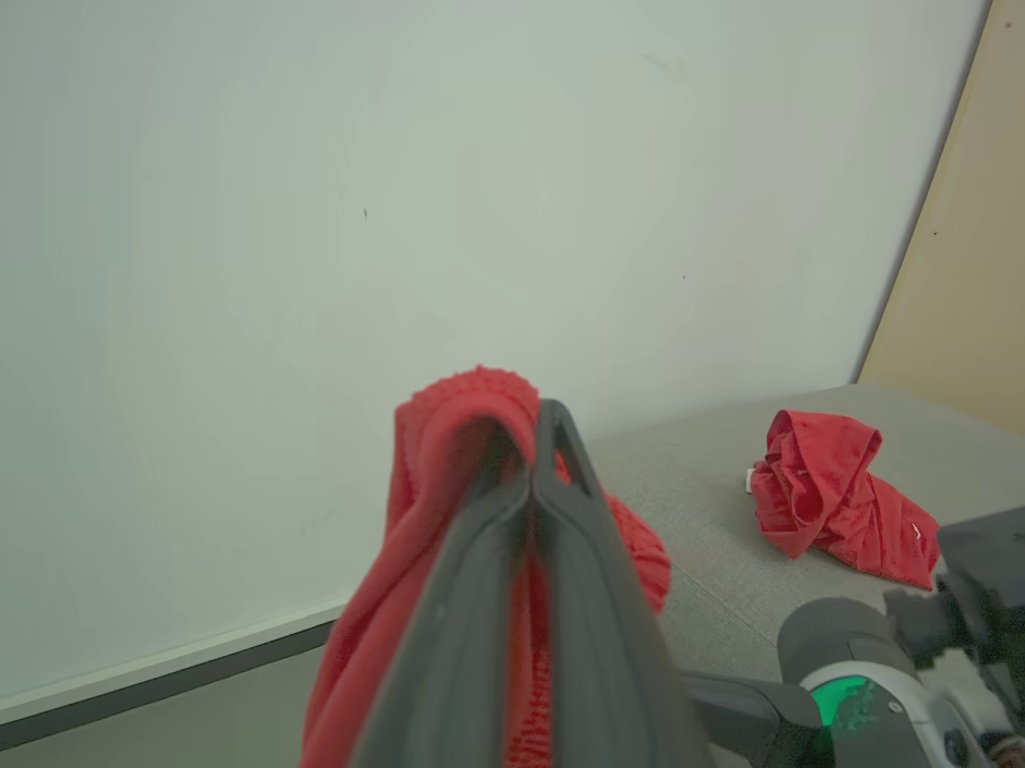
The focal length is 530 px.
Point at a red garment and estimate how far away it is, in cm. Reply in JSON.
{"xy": [828, 504], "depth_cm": 49.2}
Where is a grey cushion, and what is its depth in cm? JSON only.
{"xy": [964, 466], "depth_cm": 85.9}
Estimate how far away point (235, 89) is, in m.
0.469
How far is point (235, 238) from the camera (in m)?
0.514
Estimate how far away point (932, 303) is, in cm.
120.0
